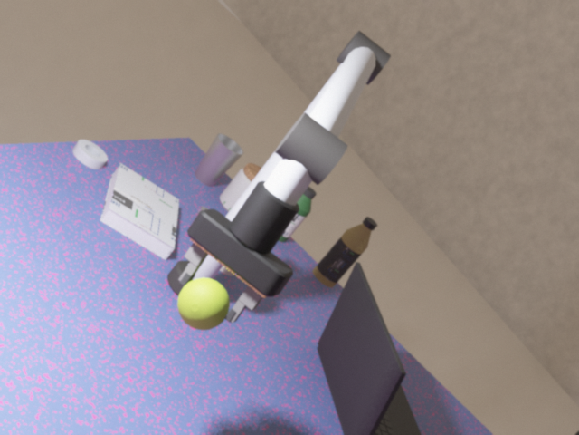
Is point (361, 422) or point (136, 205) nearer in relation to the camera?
point (361, 422)

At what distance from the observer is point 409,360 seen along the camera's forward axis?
7.030 feet

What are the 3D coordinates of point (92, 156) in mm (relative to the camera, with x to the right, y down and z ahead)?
(-362, -112, 1884)

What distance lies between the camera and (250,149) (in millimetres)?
4978

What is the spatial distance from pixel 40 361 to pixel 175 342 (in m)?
0.297

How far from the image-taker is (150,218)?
1.811 metres

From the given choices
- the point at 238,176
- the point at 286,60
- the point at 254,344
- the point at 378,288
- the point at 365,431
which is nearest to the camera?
the point at 365,431

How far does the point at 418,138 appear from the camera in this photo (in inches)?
233.63

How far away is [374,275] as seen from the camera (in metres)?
4.708

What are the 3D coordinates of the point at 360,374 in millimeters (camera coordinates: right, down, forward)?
(118, 261, 1700)

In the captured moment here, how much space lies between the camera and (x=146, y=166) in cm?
205.5

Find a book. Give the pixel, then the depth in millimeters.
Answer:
(141, 211), 1811 millimeters

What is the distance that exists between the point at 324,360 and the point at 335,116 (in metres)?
0.646

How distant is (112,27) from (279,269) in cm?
404.5

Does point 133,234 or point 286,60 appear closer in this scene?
point 133,234

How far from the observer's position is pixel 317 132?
124.9 centimetres

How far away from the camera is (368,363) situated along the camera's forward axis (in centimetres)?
168.0
